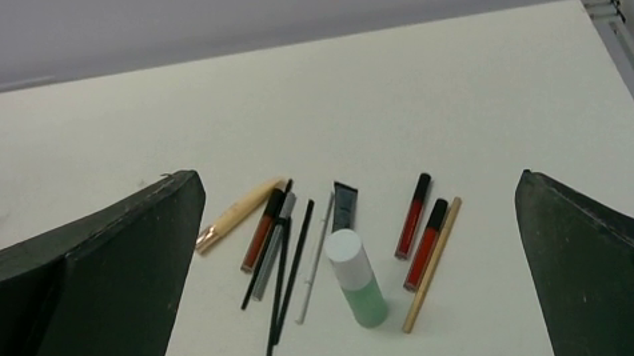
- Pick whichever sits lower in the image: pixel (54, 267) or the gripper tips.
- pixel (54, 267)
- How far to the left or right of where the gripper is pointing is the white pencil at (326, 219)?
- 34 mm to the left
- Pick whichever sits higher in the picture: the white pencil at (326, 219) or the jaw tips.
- the jaw tips
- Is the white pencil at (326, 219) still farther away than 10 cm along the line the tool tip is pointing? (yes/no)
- yes
